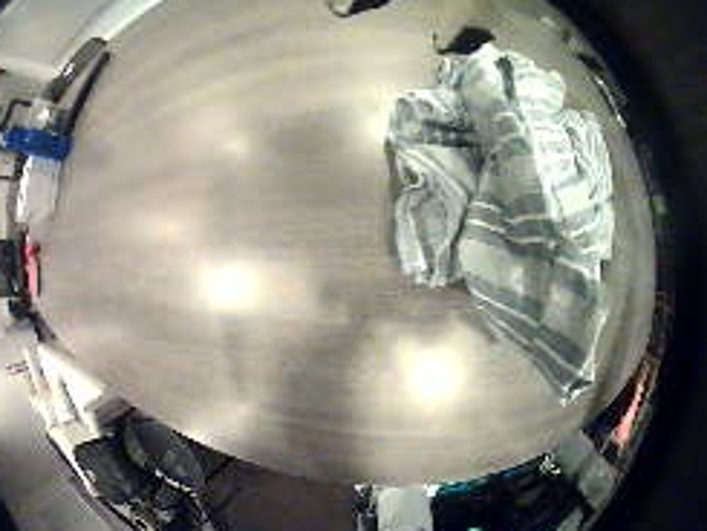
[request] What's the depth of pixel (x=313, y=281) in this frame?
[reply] About 21 centimeters
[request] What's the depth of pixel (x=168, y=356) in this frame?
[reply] About 21 centimeters
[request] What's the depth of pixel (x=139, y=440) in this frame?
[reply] About 56 centimeters
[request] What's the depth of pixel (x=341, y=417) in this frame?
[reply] About 21 centimeters
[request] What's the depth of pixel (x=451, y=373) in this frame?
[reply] About 21 centimeters
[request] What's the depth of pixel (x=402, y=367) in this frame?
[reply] About 21 centimeters
